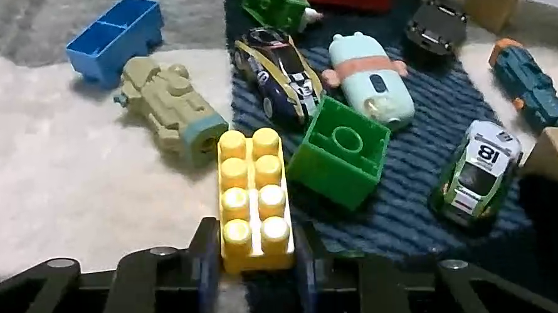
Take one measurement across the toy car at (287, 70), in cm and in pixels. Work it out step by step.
True size ≈ 2.7 cm
Edges: (257, 91), (305, 59)
Size in the image = sqrt((305 - 257)^2 + (91 - 59)^2) = 58 px
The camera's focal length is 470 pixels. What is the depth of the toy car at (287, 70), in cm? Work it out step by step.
Depth = focal length * true size / size in the image = 470 * 2.7 / 58 = 21.9 cm
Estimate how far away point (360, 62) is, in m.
0.223
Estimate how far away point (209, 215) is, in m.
0.172
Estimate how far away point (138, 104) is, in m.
0.201
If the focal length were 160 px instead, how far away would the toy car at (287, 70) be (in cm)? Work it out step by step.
Depth = focal length * true size / size in the image = 160 * 2.7 / 58 = 7.4 cm
